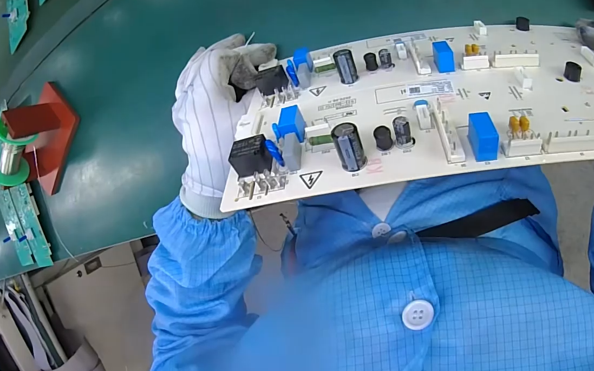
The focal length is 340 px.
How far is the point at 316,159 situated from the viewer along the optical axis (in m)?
0.177

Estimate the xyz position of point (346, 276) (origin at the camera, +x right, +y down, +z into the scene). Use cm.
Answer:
(3.4, 6.2, 22.0)

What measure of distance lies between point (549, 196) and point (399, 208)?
0.809ft

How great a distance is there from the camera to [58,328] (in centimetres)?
74.3

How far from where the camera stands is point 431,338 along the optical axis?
17.2 centimetres

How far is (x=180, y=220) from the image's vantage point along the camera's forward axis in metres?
0.279

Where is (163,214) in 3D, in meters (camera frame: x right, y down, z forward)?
(-0.126, 0.024, 0.296)

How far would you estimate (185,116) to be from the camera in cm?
24.3

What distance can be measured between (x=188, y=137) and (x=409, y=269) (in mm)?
189

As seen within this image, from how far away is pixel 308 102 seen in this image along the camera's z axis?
0.218m

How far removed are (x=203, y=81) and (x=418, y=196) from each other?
23.5cm

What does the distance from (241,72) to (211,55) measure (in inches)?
1.05

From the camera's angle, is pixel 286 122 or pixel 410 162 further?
pixel 286 122

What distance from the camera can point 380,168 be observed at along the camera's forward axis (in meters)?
0.158

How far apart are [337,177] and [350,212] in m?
0.211

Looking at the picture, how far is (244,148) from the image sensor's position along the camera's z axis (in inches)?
7.11

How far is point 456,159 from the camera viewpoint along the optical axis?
143mm

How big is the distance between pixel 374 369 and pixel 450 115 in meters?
0.151

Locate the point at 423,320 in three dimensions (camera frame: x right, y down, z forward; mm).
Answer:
(76, 80, 179)
